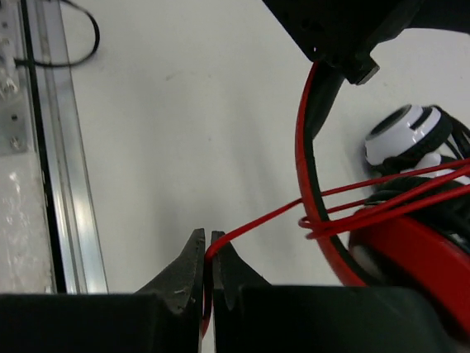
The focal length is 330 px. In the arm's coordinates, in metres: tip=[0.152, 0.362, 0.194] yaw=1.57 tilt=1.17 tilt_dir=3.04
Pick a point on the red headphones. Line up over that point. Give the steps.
Red headphones: pixel (417, 250)
Going straight down, the gripper lands at: (161, 259)
Gap right in the picture: about 0.089 m
Gap up in the picture: about -0.012 m (measured parallel to the ground, though from here the point appears above the landing spot)
Picture right, in the arm's axes = (cos(yaw), sin(yaw)) = (cos(1.57), sin(1.57)) = (0.001, 1.000)
Picture up, in the arm's axes = (-sin(yaw), cos(yaw)) = (-1.000, 0.001)
Move = gap right * picture right + gap up * picture up = 0.089 * (0.001, 1.000) + (-0.012) * (-1.000, 0.001) = (0.012, 0.089) m
Goal = tip + move = (0.152, 0.362) + (0.012, 0.089) = (0.164, 0.451) m
Length of the move = sqrt(0.012^2 + 0.089^2) = 0.090 m
Lined up before the move (within 0.02 m)? 0.090 >= 0.02, so no
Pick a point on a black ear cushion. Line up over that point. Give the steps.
Black ear cushion: pixel (396, 164)
Going straight down, the gripper lands at: (161, 259)
Gap right in the picture: about 0.264 m
Gap up in the picture: about 0.103 m
Picture right, in the arm's axes = (cos(yaw), sin(yaw)) = (cos(1.57), sin(1.57)) = (0.001, 1.000)
Picture up, in the arm's axes = (-sin(yaw), cos(yaw)) = (-1.000, 0.001)
Move = gap right * picture right + gap up * picture up = 0.264 * (0.001, 1.000) + 0.103 * (-1.000, 0.001) = (-0.103, 0.264) m
Goal = tip + move = (0.152, 0.362) + (-0.103, 0.264) = (0.049, 0.626) m
Length of the move = sqrt((-0.103)^2 + 0.264^2) = 0.283 m
Lined up before the move (within 0.02 m)? 0.283 >= 0.02, so no
